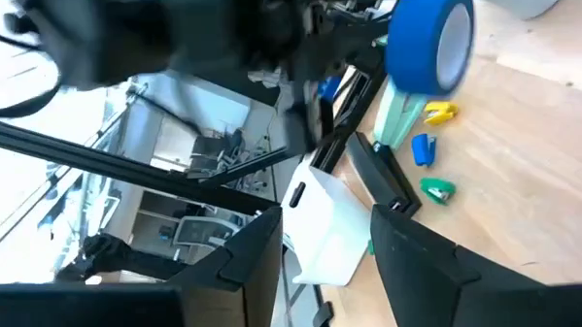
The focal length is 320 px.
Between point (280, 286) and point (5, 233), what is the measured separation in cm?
281.5

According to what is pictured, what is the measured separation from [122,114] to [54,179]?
1.11 m

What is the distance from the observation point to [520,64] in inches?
12.18

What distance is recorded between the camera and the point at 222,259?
67 mm

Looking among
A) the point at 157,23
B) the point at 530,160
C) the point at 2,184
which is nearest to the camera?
the point at 157,23

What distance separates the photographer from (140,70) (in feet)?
0.65

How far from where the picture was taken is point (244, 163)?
61.5 centimetres

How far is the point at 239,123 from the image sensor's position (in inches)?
190.26

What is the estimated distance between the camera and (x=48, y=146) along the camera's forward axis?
53.6 centimetres

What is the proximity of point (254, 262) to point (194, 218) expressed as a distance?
141.42 inches

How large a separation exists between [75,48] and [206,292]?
192mm

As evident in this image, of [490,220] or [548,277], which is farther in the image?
[490,220]

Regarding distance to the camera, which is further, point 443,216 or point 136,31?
point 443,216

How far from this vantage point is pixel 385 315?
37.5 centimetres

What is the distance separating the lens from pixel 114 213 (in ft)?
14.01

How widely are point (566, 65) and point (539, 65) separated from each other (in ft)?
0.08

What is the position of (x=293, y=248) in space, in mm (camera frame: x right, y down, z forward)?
(5, 159, 585)

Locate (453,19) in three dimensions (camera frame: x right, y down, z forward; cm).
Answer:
(8.7, -7.7, 16.7)

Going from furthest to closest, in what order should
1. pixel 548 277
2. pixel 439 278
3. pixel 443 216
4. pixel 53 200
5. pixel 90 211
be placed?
1. pixel 90 211
2. pixel 53 200
3. pixel 443 216
4. pixel 548 277
5. pixel 439 278

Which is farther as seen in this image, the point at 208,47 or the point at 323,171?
the point at 323,171

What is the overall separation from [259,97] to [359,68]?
3943mm

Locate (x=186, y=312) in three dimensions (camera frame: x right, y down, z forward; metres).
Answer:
(-0.012, 0.017, 0.036)

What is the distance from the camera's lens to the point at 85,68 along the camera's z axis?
0.18 meters
